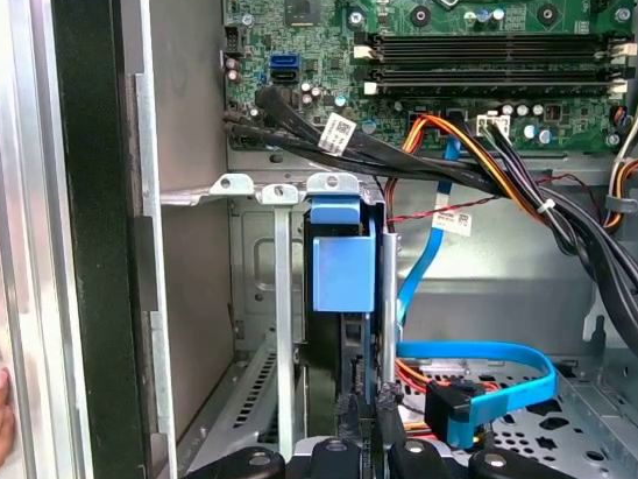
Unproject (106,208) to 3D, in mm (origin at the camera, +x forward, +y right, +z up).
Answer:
(144, -66, 10)

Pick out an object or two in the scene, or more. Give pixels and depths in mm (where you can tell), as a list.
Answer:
- blue ribbon cable (490, 350)
- disk (345, 273): 158 mm

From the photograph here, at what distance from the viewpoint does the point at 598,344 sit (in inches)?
12.05

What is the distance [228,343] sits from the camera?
30.6 centimetres

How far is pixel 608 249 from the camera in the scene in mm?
212

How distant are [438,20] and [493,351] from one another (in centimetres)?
19.3

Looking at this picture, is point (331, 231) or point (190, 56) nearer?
point (331, 231)

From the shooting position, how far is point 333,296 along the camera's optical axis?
16.0 centimetres

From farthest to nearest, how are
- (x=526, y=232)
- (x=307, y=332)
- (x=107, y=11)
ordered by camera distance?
(x=526, y=232) > (x=307, y=332) > (x=107, y=11)

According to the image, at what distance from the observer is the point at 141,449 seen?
158mm

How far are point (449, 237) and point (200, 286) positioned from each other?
16.4 cm

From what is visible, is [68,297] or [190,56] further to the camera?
[68,297]

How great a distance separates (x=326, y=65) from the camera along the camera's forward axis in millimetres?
281

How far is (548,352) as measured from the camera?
1.035 ft

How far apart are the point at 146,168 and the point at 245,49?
0.542 feet

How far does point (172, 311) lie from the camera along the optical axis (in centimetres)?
21.9

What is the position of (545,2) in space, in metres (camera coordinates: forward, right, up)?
(0.263, 0.134, 0.140)

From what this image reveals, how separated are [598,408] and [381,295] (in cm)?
19.2
